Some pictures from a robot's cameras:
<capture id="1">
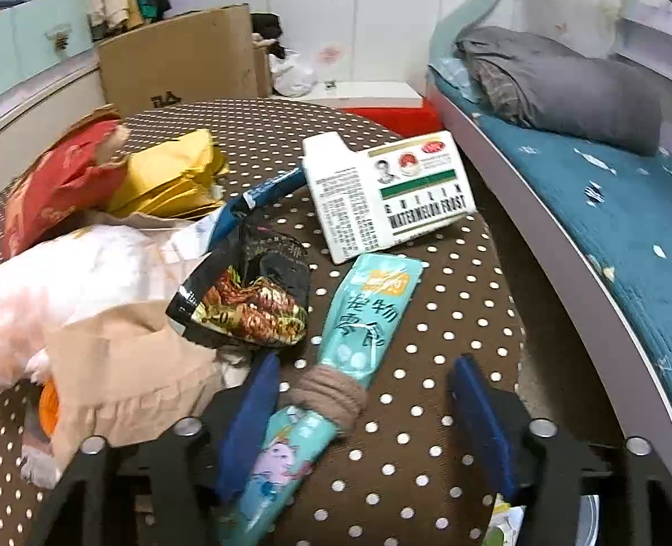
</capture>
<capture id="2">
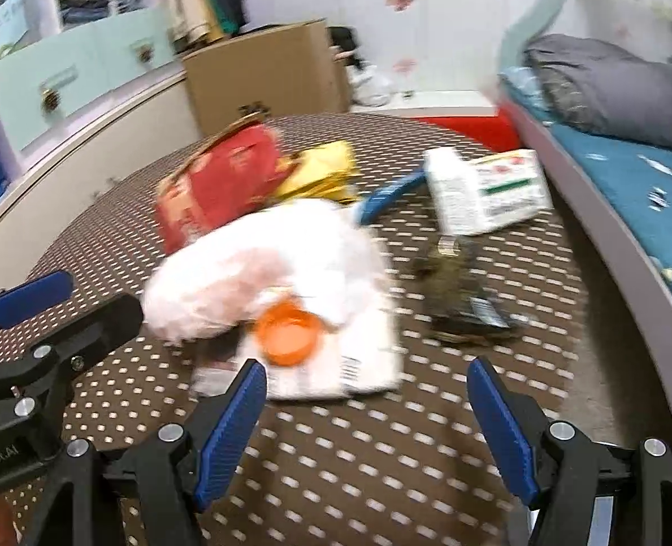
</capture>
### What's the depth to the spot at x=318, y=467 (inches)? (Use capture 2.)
5.2in.

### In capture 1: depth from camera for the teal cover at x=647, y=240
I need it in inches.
22.9in.

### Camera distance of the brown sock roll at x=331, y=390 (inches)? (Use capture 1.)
4.1in.

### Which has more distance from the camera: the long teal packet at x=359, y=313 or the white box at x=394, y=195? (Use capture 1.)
The white box.

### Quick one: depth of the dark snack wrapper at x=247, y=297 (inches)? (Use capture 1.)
4.6in.

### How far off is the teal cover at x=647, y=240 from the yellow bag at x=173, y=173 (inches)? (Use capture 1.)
36.4in.

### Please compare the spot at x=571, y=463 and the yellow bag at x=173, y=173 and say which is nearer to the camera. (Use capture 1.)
The spot at x=571, y=463.

